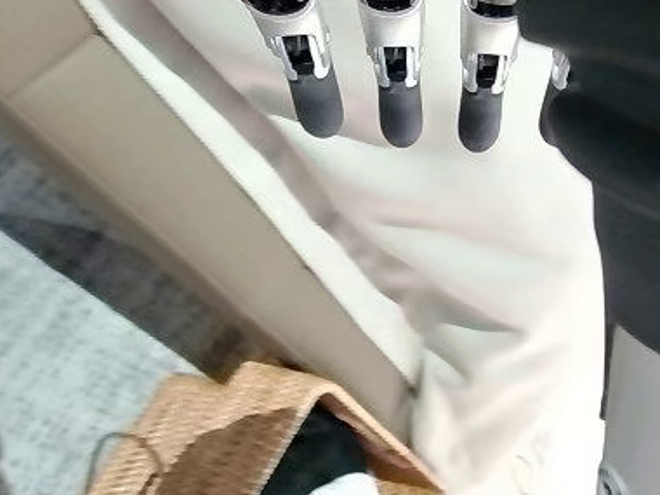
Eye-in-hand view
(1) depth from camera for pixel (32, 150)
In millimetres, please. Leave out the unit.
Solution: 387
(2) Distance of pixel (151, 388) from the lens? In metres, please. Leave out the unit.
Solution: 0.630
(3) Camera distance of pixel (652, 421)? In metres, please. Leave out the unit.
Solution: 0.054
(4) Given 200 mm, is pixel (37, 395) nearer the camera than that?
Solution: No.
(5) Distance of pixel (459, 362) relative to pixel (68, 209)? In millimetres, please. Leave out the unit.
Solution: 403
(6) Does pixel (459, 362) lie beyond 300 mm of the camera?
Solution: Yes.
